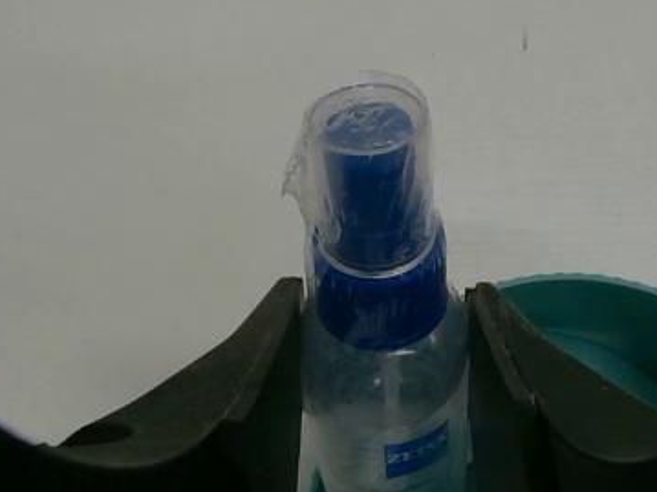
the surface at column 462, row 114 camera range:
0.32 m.
the surface at column 277, row 267 depth value:
0.31 m.
distance from camera to the surface at column 469, row 397:
0.14 m.
spatial distance the surface at column 462, row 114 to the surface at column 469, row 397:
0.21 m.
